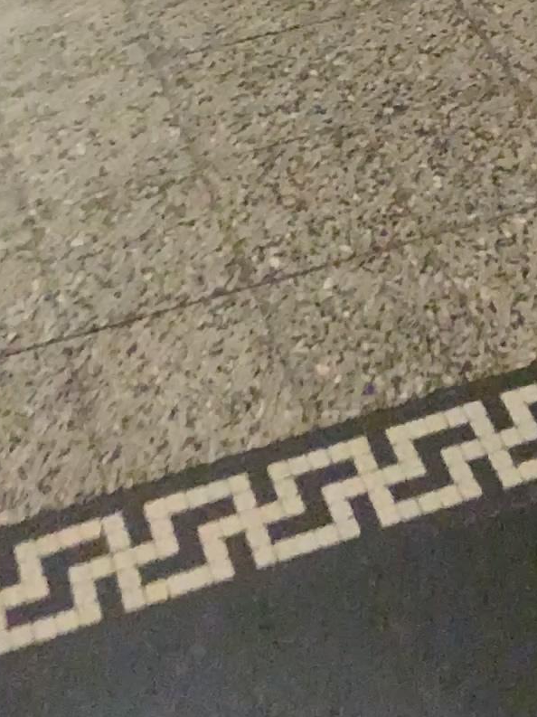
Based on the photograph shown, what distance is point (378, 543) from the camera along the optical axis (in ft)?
4.34

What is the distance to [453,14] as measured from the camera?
5.91 feet

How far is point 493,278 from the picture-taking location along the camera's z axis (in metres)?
1.51

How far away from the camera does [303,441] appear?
1.40 m

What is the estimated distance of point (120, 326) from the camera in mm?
1503

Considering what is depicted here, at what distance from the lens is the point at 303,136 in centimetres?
167

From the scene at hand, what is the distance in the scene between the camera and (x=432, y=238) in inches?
61.1
